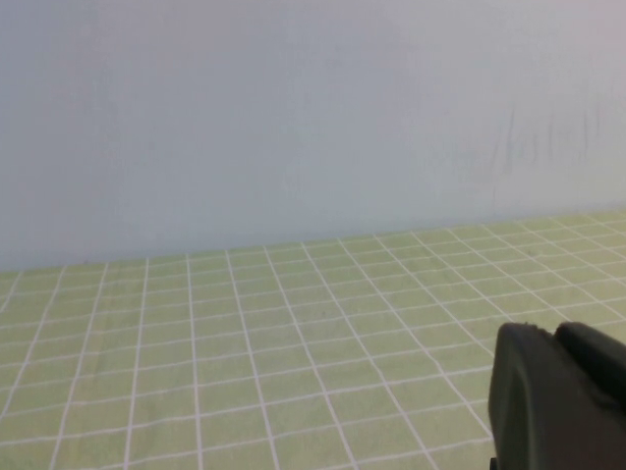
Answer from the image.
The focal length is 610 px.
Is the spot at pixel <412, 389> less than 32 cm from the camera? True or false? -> False
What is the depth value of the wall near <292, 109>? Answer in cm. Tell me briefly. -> 73.0 cm, roughly.
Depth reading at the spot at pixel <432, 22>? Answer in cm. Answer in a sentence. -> The spot at pixel <432, 22> sits about 71.9 cm away.
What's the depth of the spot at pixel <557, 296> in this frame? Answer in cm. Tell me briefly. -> 58.7 cm.
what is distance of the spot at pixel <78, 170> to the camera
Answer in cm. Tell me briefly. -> Looks like 71.6 cm.
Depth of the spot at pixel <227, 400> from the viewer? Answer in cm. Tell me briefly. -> About 46.7 cm.
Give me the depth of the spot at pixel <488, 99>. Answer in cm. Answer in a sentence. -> The spot at pixel <488, 99> sits about 76.5 cm away.
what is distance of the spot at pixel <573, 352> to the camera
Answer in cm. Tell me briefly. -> Approximately 9.8 cm.
